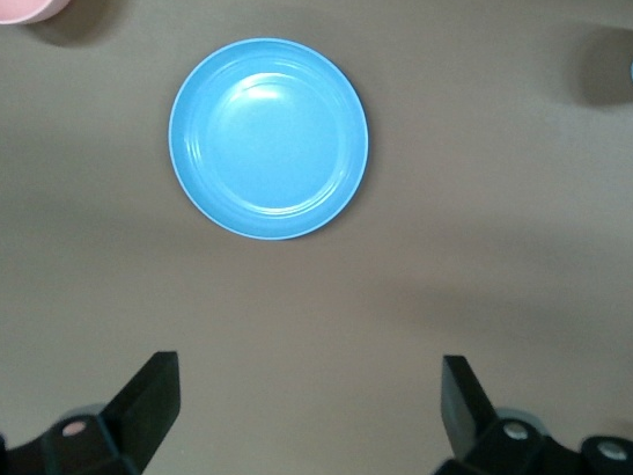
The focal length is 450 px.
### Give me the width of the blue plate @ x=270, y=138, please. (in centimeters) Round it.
20 cm

